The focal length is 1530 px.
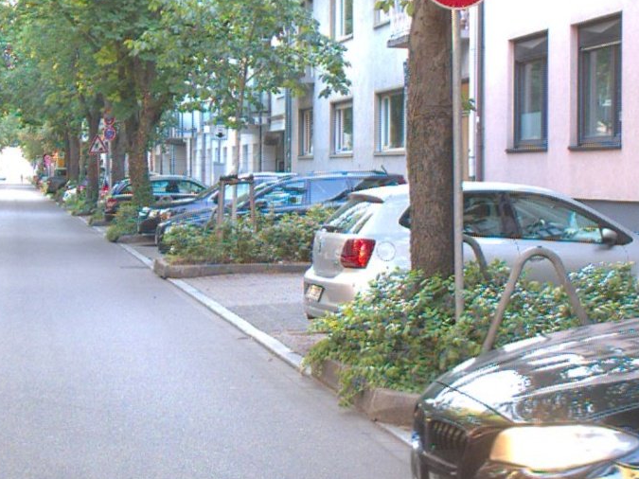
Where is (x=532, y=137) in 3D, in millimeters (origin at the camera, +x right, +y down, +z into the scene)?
(3782, -1741, 27776)

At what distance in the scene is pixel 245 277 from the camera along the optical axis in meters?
23.0

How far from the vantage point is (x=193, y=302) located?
19.3m

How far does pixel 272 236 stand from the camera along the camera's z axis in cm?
2432

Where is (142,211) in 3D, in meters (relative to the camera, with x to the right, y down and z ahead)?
(-4.27, -0.64, 36.53)

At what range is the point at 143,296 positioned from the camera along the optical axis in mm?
19874

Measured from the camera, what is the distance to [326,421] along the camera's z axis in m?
10.00

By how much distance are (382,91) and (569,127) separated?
43.9 ft

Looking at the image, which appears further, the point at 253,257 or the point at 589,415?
the point at 253,257

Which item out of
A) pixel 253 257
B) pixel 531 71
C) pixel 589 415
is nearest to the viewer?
pixel 589 415

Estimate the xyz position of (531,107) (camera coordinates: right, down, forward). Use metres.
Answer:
(4.06, -2.43, 29.91)

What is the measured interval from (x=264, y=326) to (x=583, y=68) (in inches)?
430

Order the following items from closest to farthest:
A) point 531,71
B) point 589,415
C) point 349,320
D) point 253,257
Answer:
point 589,415 → point 349,320 → point 253,257 → point 531,71

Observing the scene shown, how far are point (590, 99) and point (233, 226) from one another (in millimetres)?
6189

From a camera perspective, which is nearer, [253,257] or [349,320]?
[349,320]

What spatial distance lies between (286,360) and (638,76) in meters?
11.0

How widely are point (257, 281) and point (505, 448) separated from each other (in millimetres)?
16608

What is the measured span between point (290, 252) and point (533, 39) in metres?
6.13

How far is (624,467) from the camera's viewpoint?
5.29 metres

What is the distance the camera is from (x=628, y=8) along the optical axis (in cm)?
2300

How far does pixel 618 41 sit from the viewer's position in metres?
23.8

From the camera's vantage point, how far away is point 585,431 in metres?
5.41

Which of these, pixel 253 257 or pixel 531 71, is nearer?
pixel 253 257
